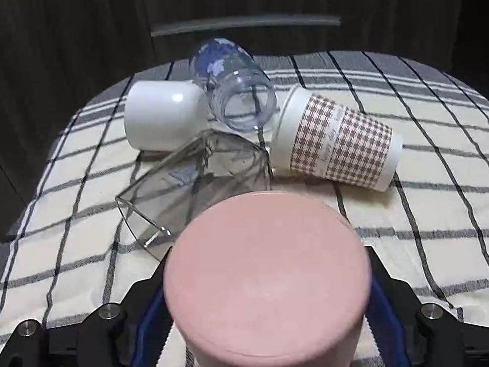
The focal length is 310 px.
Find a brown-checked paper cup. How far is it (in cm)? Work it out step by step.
Position in the image: (322, 138)
Edge pixels: (276, 123), (397, 163)
Span in pixels = sqrt((397 - 276)**2 + (163 - 123)**2) = 127 px
Physical span ~ 9.4 cm
Depth = focal length * physical span / span in pixels = 310 * 9.4 / 127 = 22.9 cm
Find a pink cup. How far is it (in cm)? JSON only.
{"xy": [267, 279], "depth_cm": 7.6}
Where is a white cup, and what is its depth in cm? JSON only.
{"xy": [164, 113], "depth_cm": 24.9}
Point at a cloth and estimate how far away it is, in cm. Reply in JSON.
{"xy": [467, 223], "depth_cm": 21.4}
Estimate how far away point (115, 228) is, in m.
0.220
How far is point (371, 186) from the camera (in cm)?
22.8
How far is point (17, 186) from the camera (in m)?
0.679
